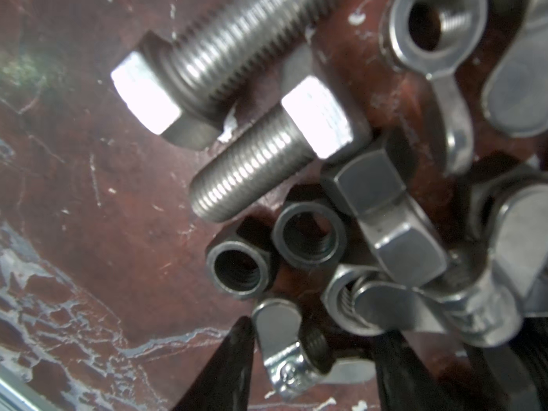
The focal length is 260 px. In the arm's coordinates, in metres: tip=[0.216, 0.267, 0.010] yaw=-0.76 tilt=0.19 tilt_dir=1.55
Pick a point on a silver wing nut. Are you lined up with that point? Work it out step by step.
Silver wing nut: at (288, 352)
Going straight down, the gripper lands at: (312, 327)
Error right in the image ≈ -0.006 m
Error up in the image ≈ 0.002 m
Image right, in the arm's axes = (cos(yaw), sin(yaw)) = (cos(-0.76), sin(-0.76)) = (0.725, -0.689)
Image up, in the arm's axes = (-sin(yaw), cos(yaw)) = (0.689, 0.725)
Move = error right * image right + error up * image up = -0.006 * (0.725, -0.689) + 0.002 * (0.689, 0.725) = (-0.003, 0.006) m
New position = tip + move = (0.216, 0.267) + (-0.003, 0.006) = (0.213, 0.273) m
Distance to move = sqrt((-0.003)^2 + 0.006^2) = 0.007 m
Lined up (within 0.02 m)? 0.007 < 0.02, so yes
